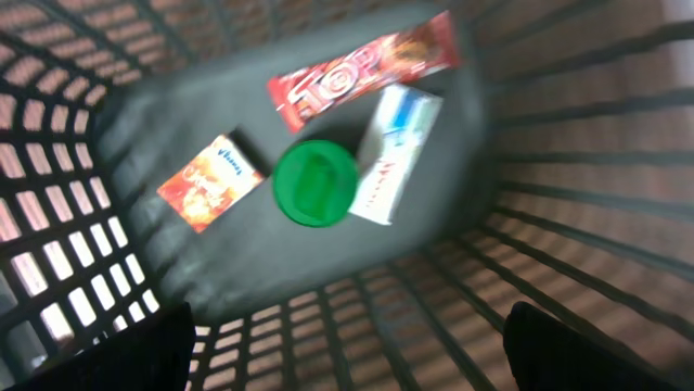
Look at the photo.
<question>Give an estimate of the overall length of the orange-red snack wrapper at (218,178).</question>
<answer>2.8 in</answer>
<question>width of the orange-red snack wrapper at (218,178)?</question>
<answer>1.9 in</answer>
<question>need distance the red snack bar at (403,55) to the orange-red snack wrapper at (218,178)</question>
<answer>7.8 in</answer>
